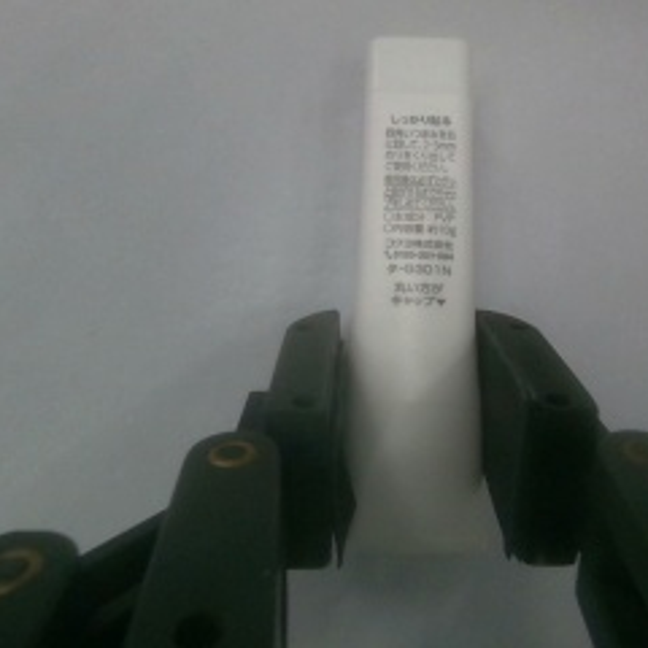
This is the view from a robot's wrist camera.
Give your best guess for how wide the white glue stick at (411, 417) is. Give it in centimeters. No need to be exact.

approximately 2 centimeters

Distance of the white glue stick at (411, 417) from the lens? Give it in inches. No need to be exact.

approximately 4 inches

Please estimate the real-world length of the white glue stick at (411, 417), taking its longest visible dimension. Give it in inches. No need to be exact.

approximately 4 inches

